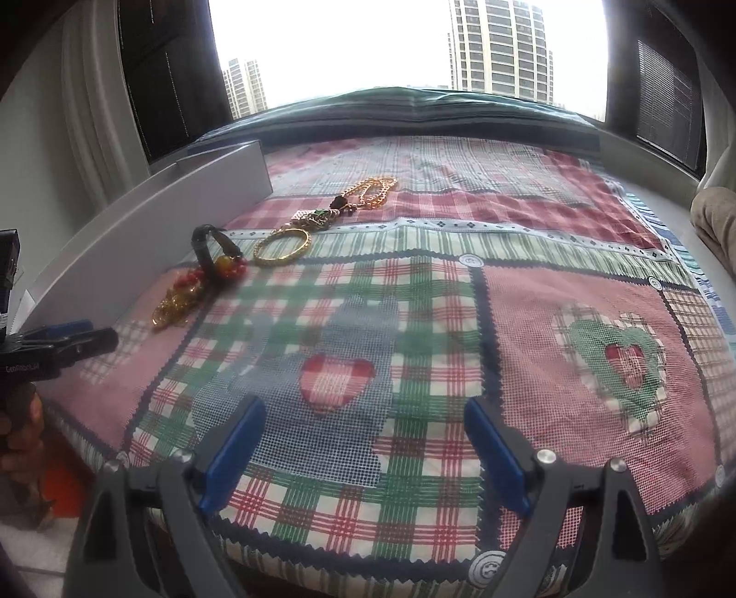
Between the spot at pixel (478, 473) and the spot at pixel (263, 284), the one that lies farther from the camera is the spot at pixel (263, 284).
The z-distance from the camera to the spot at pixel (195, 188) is 12.2 inches.
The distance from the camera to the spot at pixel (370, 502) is 4.8 inches.
